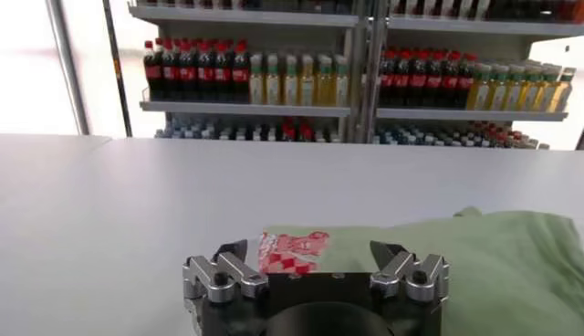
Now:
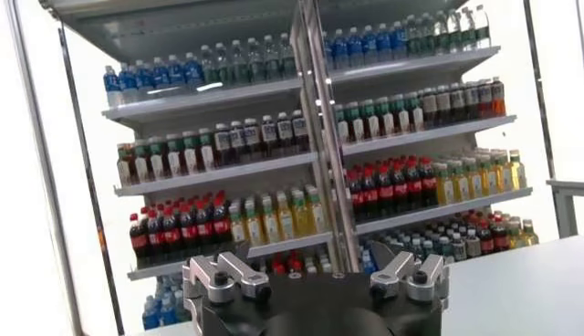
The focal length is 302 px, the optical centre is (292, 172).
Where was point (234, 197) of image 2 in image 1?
[257, 49]
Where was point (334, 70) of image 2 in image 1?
out of view
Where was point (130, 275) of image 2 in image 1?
[142, 104]
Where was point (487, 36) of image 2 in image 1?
out of view
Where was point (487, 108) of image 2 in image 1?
[568, 10]
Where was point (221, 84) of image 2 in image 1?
out of view
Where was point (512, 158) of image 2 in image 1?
[563, 77]
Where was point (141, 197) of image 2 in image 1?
[156, 29]
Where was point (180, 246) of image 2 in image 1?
[194, 87]
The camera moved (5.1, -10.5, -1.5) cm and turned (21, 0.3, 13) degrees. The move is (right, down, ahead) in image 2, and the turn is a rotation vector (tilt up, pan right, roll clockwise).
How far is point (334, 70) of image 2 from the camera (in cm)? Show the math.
Match in image 1: out of view, so can't triangulate
Depth ≈ 141.4 cm
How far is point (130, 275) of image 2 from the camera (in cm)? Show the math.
Match in image 1: (142, 104)
Lens distortion: small
Without the rotation = (142, 104) rotated by (-21, -0.3, -13) degrees = (140, 251)
Shift in y = 251 − 275 = -24 px
Pixels from centre = 251 − 172 = 79 px
Depth = (focal length × move down − pixels from centre × move ahead) ÷ shift = (302 × (-10.5) − 79 × (-1.5)) ÷ (-24) = (-3171 − (-118.5)) ÷ (-24) = -3052.5 ÷ (-24) = 127.2 cm
